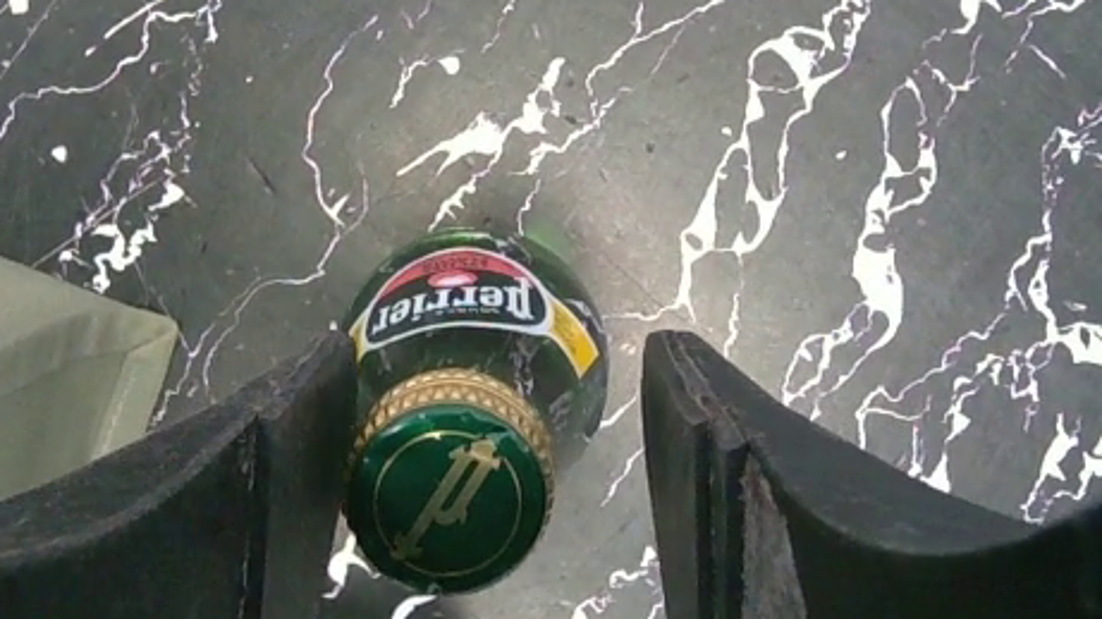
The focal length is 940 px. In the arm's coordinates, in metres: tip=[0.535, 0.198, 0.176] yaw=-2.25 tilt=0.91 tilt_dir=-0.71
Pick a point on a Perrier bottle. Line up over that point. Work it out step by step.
Perrier bottle: pixel (479, 333)
Going straight down, the gripper lands at: (500, 343)
Error right in the picture: about -0.003 m
Error up in the picture: about 0.001 m
Picture right, in the arm's axes = (cos(yaw), sin(yaw)) = (cos(-2.25), sin(-2.25)) = (-0.628, -0.778)
Picture up, in the arm's axes = (-sin(yaw), cos(yaw)) = (0.778, -0.628)
Move = error right * picture right + error up * picture up = -0.003 * (-0.628, -0.778) + 0.001 * (0.778, -0.628) = (0.003, 0.002) m
Target = tip + move = (0.535, 0.198) + (0.003, 0.002) = (0.538, 0.200) m
Length of the move = sqrt(0.003^2 + 0.002^2) = 0.004 m
Already lined up (within 0.02 m)? 0.004 < 0.02, so yes
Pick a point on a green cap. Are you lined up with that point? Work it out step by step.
Green cap: pixel (450, 472)
Going straight down, the gripper lands at: (500, 343)
Error right in the picture: about -0.007 m
Error up in the picture: about -0.013 m
Picture right, in the arm's axes = (cos(yaw), sin(yaw)) = (cos(-2.25), sin(-2.25)) = (-0.628, -0.778)
Picture up, in the arm's axes = (-sin(yaw), cos(yaw)) = (0.778, -0.628)
Move = error right * picture right + error up * picture up = -0.007 * (-0.628, -0.778) + (-0.013) * (0.778, -0.628) = (-0.006, 0.014) m
Target = tip + move = (0.535, 0.198) + (-0.006, 0.014) = (0.529, 0.212) m
Length of the move = sqrt((-0.006)^2 + 0.014^2) = 0.015 m
Lined up (within 0.02 m)? 0.015 < 0.02, so yes
